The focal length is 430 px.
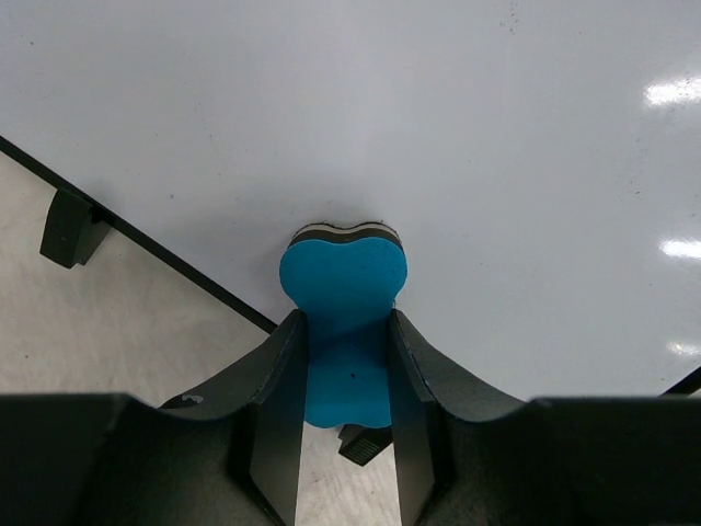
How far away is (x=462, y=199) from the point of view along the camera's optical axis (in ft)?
0.44

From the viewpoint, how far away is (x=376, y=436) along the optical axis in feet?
0.57

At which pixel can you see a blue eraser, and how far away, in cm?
(342, 274), 12.7 cm

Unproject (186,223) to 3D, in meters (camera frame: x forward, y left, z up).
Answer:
(0.159, 0.062, 0.017)

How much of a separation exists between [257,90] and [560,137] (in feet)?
0.30

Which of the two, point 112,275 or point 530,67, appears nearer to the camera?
point 530,67

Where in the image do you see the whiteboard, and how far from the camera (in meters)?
[383, 110], 0.128 meters

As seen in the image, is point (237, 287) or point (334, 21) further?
point (237, 287)

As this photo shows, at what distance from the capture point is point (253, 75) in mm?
132

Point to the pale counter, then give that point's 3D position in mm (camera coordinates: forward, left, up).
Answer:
[99, 318], at (188, 112, -21)

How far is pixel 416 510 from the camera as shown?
3.07 inches

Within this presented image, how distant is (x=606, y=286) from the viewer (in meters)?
0.14

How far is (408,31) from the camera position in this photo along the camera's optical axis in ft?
0.39

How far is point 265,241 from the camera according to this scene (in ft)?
0.51

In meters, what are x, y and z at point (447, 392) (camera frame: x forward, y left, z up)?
(0.079, -0.017, -0.023)

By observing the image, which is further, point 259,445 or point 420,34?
point 420,34

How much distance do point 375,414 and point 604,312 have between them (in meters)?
0.08

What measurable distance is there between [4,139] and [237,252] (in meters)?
0.10

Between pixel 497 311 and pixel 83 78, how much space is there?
16.2 cm

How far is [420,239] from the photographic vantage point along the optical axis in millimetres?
142
